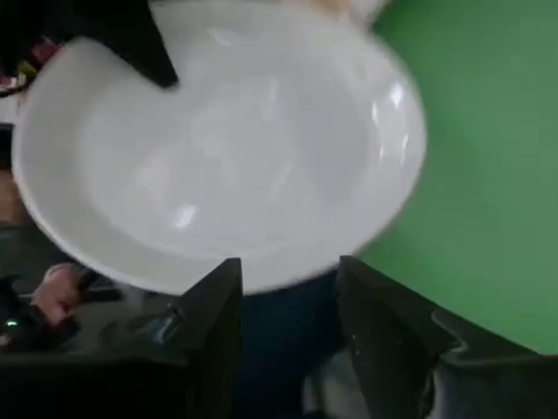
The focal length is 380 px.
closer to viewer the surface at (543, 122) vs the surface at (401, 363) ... the surface at (401, 363)
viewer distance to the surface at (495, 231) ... 247 mm
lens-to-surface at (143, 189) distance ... 234 mm
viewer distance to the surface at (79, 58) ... 239 mm
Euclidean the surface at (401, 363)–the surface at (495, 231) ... 212 mm
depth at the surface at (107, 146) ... 241 mm
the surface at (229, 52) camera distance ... 247 mm
